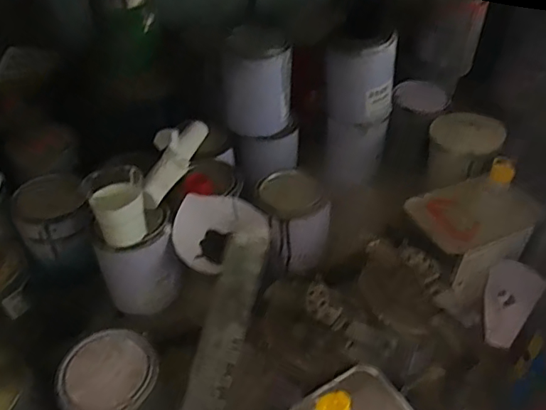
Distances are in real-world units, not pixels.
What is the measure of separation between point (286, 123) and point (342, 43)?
0.175 metres

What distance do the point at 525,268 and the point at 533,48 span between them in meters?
0.483

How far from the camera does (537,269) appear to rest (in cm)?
65.6

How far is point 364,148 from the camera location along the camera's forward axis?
0.849m

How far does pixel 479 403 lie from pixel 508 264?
0.647ft

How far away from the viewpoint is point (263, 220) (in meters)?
0.678

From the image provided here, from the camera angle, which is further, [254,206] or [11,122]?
[11,122]

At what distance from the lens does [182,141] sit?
727 mm

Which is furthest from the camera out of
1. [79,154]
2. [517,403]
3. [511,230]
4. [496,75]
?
[496,75]

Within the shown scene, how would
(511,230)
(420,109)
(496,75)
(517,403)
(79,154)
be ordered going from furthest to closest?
(496,75), (420,109), (79,154), (511,230), (517,403)

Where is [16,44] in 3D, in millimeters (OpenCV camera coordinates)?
(-415, -260, 812)

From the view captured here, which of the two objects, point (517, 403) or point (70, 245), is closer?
point (517, 403)

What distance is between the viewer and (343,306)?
0.564 m

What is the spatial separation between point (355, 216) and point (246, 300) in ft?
1.694

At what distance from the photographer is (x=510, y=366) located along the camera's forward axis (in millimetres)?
547

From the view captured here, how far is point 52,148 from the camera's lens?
750 millimetres

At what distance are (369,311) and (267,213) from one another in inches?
7.31

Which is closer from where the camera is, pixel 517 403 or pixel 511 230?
pixel 517 403

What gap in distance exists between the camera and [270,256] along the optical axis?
689 mm

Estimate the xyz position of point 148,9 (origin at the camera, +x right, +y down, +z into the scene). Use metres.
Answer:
(-0.180, -0.281, 0.724)

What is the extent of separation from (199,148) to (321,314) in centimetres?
33.3

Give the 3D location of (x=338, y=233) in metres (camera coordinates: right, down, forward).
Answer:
(0.115, 0.051, 0.886)

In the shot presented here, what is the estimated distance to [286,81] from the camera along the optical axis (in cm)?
75.0
